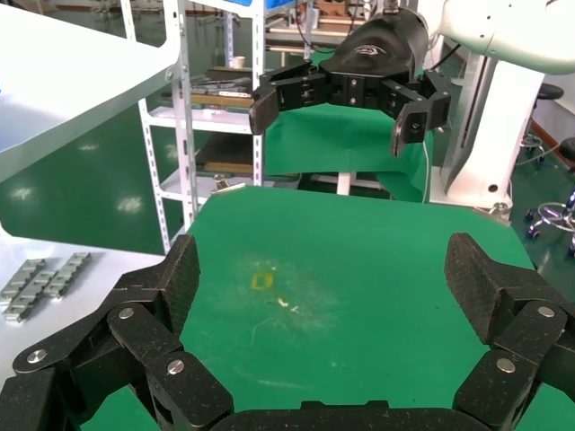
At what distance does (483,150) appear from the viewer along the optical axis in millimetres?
2012

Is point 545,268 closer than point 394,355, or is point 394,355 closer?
point 394,355

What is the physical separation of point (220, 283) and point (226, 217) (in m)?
0.174

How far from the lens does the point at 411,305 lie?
57.9 centimetres

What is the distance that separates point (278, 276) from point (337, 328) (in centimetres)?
13.0

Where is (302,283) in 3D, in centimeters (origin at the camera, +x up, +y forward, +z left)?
(-10.6, 60.7, -2.3)

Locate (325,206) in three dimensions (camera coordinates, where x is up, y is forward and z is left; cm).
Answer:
(1.9, 79.3, -7.8)

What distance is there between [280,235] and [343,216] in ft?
0.461

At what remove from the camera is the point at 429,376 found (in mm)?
481

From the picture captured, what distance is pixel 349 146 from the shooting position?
4.766ft

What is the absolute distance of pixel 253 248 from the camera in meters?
0.670

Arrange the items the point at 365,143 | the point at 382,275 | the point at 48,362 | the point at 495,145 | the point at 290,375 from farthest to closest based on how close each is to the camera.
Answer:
the point at 495,145, the point at 365,143, the point at 382,275, the point at 290,375, the point at 48,362

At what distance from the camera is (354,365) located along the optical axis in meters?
0.490

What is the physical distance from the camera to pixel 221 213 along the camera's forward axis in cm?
75.5

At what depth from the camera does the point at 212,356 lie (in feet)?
1.602

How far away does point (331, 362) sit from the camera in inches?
19.33

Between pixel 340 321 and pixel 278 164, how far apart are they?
1.029m

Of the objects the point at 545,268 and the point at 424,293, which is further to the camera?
the point at 545,268

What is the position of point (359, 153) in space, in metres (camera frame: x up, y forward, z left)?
(0.234, 1.466, -0.272)

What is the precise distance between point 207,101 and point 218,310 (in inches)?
51.60

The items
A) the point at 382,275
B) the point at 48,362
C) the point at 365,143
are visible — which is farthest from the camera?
the point at 365,143

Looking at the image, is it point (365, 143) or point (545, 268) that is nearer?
point (365, 143)

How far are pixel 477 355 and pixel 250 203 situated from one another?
47.7 centimetres
